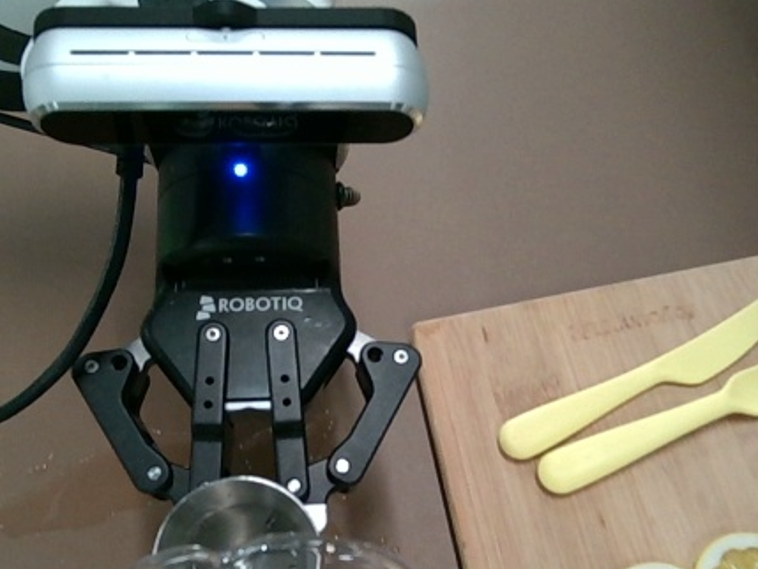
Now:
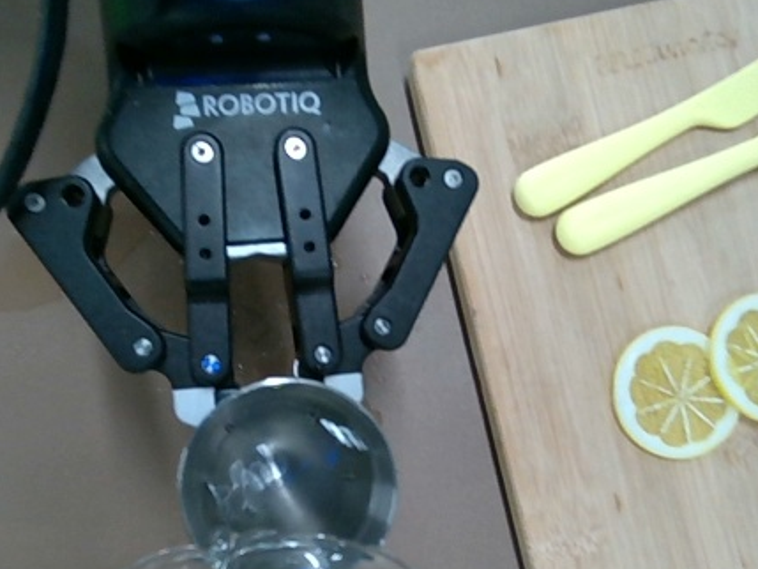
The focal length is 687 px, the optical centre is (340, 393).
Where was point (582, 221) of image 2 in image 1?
[561, 462]
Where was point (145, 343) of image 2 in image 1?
moved
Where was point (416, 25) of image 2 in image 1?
[419, 302]
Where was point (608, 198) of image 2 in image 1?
[584, 444]
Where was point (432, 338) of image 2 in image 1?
[429, 567]
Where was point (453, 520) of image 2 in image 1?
out of view
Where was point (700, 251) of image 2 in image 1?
[678, 492]
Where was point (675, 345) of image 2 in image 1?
out of view
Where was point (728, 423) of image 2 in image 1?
out of view
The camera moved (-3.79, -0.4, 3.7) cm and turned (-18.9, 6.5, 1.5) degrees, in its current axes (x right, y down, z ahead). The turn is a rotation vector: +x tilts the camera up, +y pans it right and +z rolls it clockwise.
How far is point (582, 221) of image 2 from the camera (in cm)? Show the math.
Match in image 1: (561, 462)
Lens distortion: small
With the camera's turn undone = (561, 462) rotated by (18.9, -6.5, -1.5) degrees = (480, 229)
Parallax in x = 480 - 582 = -102 px
Pixels from centre = 480 - 340 = 140 px
Depth = (focal length · move right - pixels from centre · move ahead) / parallax = (687 · (-3.79) - 140 · 3.7) / (-102) = (-2603.73 - 518) / (-102) = -3121.73 / (-102) = 30.6 cm
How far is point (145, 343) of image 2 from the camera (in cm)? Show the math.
Match in image 1: it moved, so can't triangulate
Estimated depth ≈ 18.4 cm
